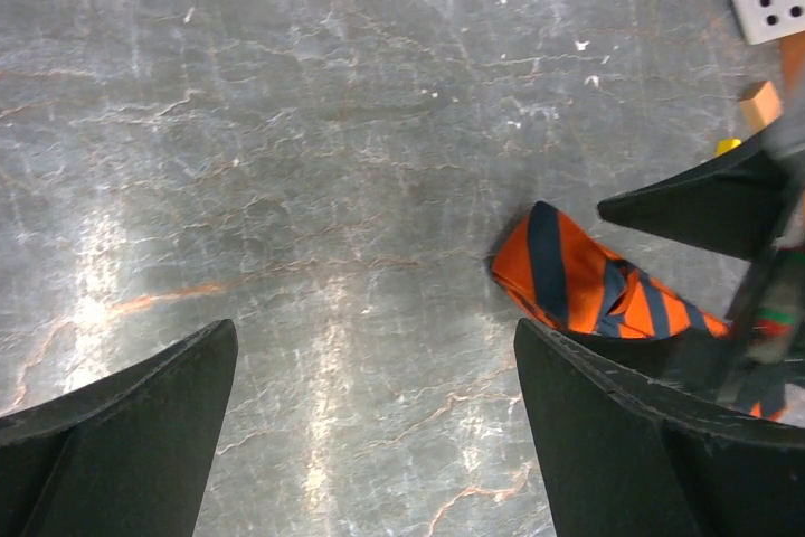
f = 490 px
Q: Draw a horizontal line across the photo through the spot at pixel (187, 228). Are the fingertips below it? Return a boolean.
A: True.
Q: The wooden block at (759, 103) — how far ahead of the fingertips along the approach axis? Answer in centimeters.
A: 25.4 cm.
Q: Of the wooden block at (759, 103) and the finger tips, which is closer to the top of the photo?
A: The wooden block at (759, 103).
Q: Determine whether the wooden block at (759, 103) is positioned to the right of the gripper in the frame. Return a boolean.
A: True
